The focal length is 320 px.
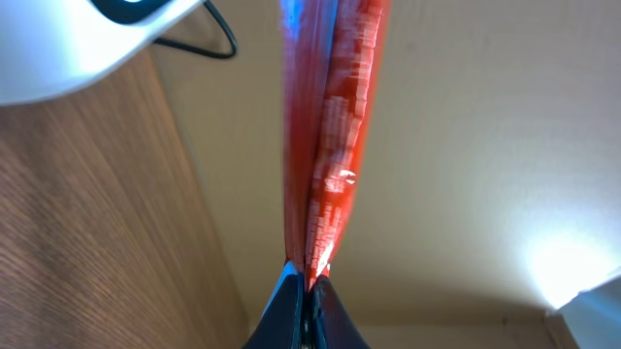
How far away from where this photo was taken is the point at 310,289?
0.274ft

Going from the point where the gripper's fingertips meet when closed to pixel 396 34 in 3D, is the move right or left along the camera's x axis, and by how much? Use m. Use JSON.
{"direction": "right", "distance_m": 0.066}

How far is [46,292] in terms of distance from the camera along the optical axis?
0.145 metres

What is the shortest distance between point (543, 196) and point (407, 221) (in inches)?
6.31

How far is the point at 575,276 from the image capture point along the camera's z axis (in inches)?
20.87

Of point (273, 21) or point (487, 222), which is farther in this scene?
point (487, 222)

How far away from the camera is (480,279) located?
0.544 meters

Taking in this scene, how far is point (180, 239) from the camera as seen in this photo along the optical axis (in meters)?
0.318

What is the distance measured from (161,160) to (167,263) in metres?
0.093

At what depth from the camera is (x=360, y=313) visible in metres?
0.664

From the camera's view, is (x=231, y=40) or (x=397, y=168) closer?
(x=231, y=40)

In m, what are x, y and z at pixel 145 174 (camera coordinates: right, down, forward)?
(-0.125, 0.000, 0.240)

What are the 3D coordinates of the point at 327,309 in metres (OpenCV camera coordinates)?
(0.004, 0.030, 0.069)

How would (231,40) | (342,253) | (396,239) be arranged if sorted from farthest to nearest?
(342,253) > (396,239) > (231,40)

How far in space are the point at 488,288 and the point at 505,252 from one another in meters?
0.139

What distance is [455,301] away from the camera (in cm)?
62.0

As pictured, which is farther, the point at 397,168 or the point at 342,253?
the point at 342,253

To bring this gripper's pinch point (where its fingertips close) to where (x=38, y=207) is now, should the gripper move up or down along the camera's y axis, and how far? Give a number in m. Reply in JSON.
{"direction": "up", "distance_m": 0.019}

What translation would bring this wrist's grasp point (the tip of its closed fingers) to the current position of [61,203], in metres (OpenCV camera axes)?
(-0.121, -0.020, 0.059)

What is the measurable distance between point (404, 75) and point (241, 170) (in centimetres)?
19.4

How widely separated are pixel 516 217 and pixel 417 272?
0.609 ft

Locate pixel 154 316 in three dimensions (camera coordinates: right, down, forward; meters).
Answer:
(-0.127, 0.119, 0.259)

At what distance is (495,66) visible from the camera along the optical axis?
25.0 centimetres

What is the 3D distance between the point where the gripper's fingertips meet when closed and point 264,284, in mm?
531

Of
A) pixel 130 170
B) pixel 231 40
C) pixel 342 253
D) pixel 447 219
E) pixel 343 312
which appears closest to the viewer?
pixel 343 312

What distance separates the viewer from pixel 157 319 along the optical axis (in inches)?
10.37

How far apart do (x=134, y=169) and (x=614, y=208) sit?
52.7cm
